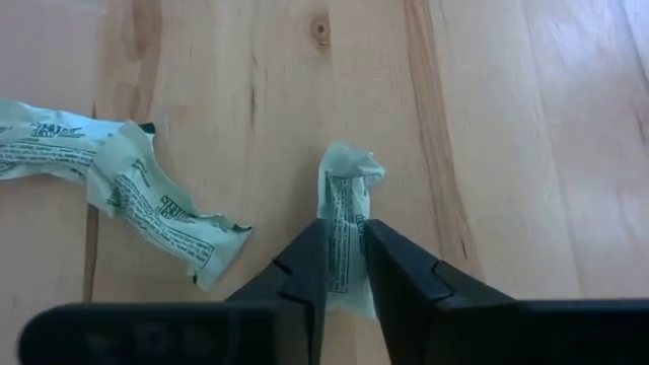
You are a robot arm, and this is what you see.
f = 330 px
(1) What's the camera depth reading for point (x=357, y=344) (centimetres)? No need to be exact.
Solution: 11 cm.
(2) Give me the range from the camera to point (x=309, y=100). In centimetres, please. No need to be exact.
Solution: 13 cm.
(3) how far is it point (x=204, y=80) to point (x=617, y=52)
In centimetres, please. No need to be exact.
Solution: 18 cm.
(4) For point (x=617, y=52) and point (x=219, y=203), which is farther from the camera?
Solution: Point (x=617, y=52).
